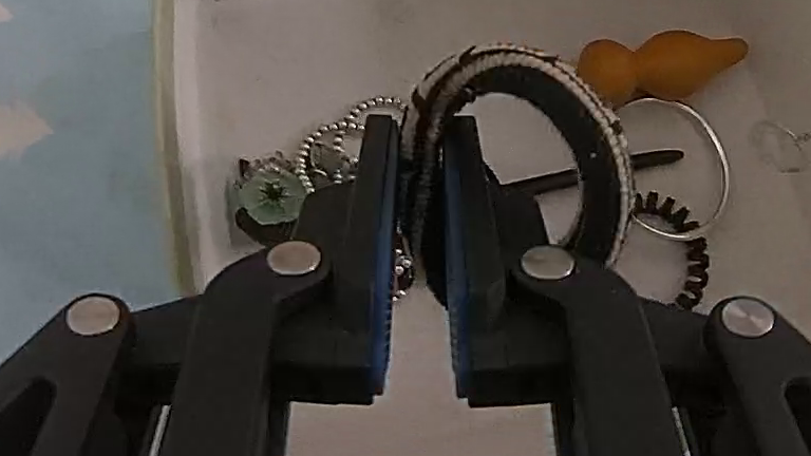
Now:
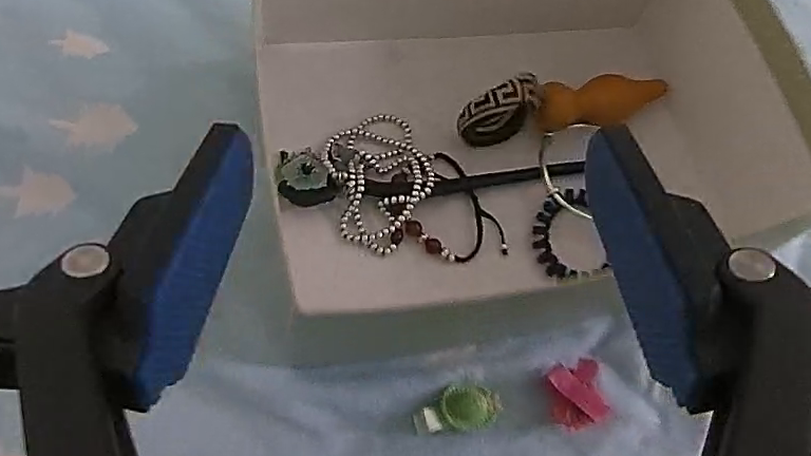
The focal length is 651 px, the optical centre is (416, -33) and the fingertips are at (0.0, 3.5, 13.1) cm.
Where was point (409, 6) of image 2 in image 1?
out of view
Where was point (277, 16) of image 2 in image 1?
out of view
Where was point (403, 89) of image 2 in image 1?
[408, 59]
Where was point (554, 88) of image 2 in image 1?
[604, 49]
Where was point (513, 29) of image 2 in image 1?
out of view
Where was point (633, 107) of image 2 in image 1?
[705, 75]
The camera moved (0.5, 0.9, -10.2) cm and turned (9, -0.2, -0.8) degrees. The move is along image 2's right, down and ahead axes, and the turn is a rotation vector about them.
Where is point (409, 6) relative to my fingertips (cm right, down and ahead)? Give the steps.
Same point in image 1: out of view, so can't triangulate
Depth by eye ≈ 34.1 cm
Right of the camera = (x - centre x) × depth / focal length = (409 - 416) × 34.1 / 651 = -0.4 cm
Down from the camera = (y - centre y) × depth / focal length = (6 - (-33)) × 34.1 / 651 = 2.0 cm
From the fingertips = (right, down, depth) - fingertips = (-0.4, 2.0, 34.1) - (0.0, 3.5, 13.1) = (-0.4, -1.5, 21.0) cm
Between the fingers? no
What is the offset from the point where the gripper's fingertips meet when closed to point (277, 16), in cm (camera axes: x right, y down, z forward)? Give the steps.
Same point in image 1: out of view, so can't triangulate
Depth by eye ≈ 33.0 cm
Right of the camera ≈ -7.2 cm
Down from the camera ≈ 2.5 cm
From the fingertips = (right, down, depth) - fingertips = (-7.2, 2.5, 33.0) - (0.0, 3.5, 13.1) = (-7.2, -1.0, 19.9) cm
Between the fingers? no
